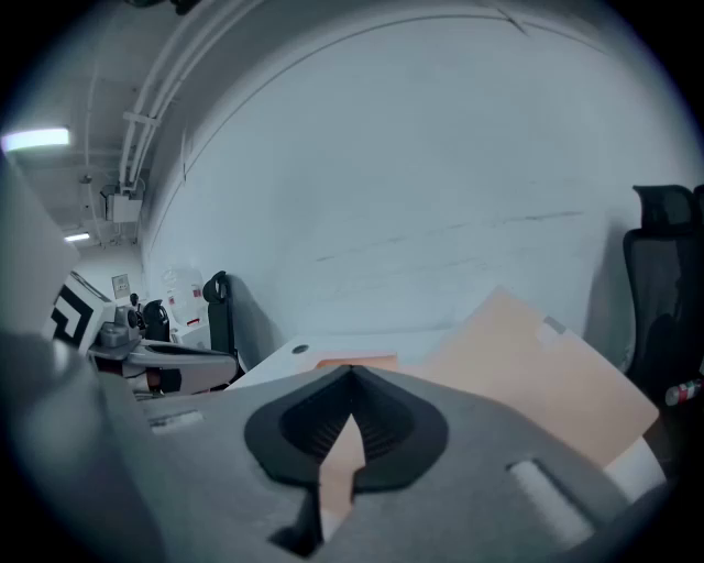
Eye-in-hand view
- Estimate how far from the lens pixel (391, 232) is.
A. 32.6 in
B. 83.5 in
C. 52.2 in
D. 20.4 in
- D.
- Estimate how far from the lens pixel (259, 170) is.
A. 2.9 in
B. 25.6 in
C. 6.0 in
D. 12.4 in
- B.
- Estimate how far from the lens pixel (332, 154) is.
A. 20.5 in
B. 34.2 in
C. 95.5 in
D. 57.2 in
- A.
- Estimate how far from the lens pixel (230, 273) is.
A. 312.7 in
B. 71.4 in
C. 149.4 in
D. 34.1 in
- D.
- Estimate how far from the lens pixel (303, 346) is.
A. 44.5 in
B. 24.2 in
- B.
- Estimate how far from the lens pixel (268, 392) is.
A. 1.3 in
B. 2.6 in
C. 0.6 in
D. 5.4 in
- B.
